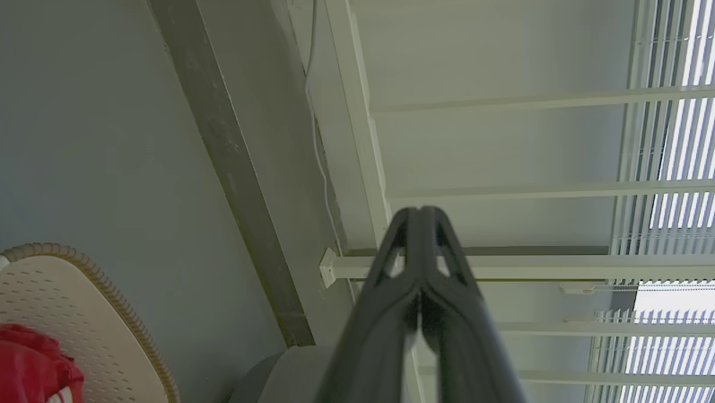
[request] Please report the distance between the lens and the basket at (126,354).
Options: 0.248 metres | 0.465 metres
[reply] 0.465 metres
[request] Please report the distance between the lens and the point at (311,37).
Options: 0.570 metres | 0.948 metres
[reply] 0.948 metres
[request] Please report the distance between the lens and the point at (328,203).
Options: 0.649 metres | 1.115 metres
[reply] 1.115 metres
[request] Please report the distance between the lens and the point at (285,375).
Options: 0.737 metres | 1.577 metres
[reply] 0.737 metres
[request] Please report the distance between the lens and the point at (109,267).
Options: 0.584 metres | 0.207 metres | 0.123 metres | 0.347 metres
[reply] 0.584 metres
